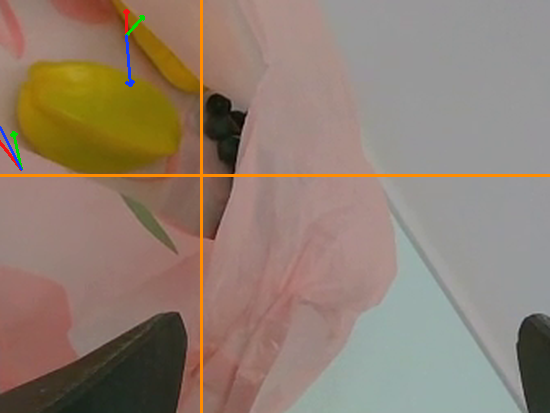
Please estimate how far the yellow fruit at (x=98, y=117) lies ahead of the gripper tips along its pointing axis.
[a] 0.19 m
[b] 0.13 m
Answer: a
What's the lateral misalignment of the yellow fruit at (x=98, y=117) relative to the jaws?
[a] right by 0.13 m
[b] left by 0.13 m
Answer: b
